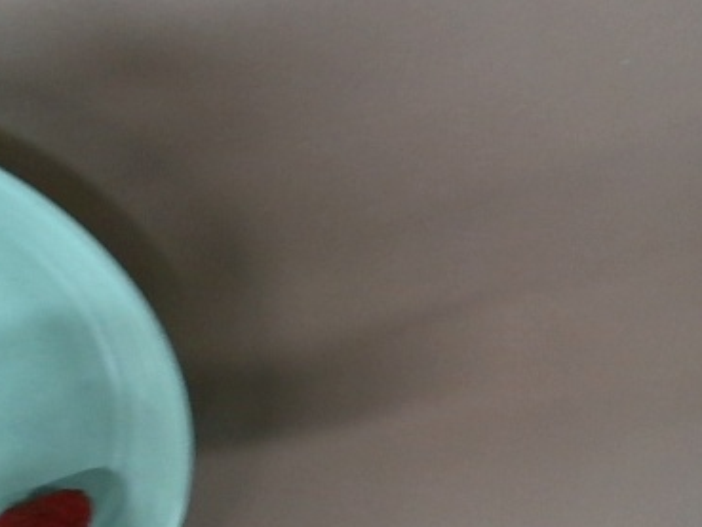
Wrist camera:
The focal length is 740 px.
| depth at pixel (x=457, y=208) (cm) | 23.2 |
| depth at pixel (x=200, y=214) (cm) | 20.9 |
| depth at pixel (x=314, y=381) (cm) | 24.0 |
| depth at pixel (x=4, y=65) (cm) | 18.1 |
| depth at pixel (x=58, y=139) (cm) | 19.1 |
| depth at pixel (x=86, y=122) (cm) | 19.1 |
